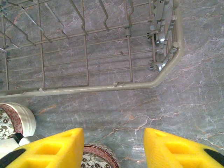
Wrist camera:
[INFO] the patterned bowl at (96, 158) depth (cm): 21.3
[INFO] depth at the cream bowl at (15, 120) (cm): 27.5
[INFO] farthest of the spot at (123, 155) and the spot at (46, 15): spot at (46, 15)
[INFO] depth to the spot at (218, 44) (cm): 24.4
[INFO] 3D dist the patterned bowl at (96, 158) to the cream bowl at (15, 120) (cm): 18.6
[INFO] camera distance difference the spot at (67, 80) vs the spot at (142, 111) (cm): 4.7
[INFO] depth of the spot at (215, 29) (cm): 24.5
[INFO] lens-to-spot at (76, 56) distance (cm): 32.0
